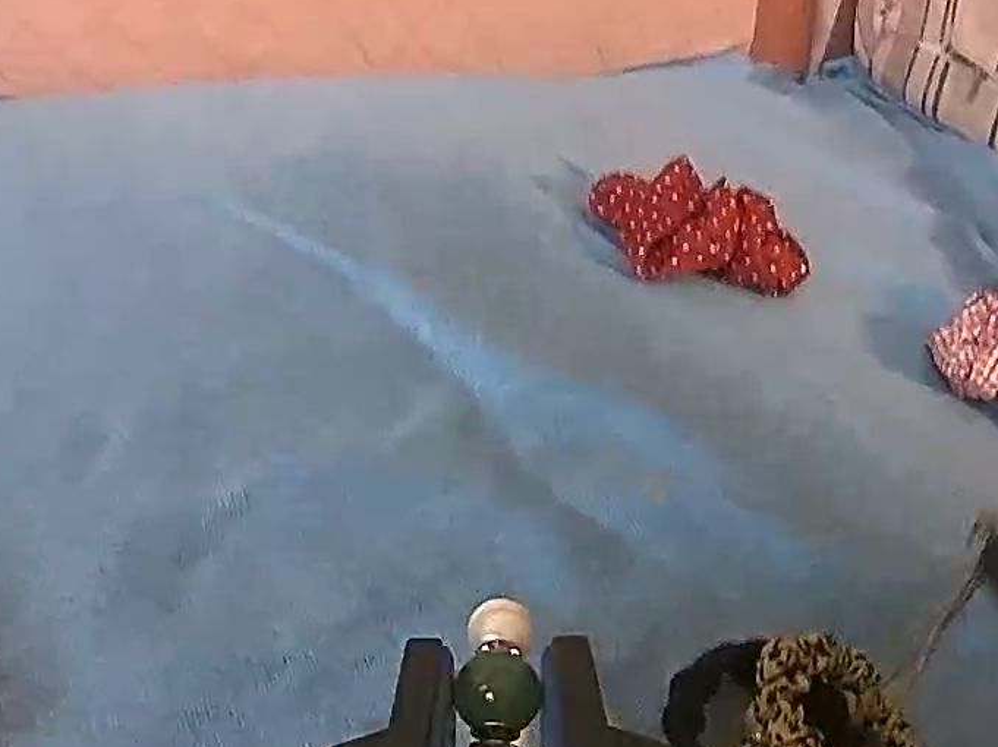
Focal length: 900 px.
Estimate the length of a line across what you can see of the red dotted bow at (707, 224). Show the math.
Physical span: about 9.6 cm
Opposite edges: (586, 208), (792, 236)
Apparent span = sqrt((792 - 586)^2 + (236 - 208)^2) = 208 px
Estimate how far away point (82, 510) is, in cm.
22.2
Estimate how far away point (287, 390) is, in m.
0.279
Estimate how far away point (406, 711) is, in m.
0.104
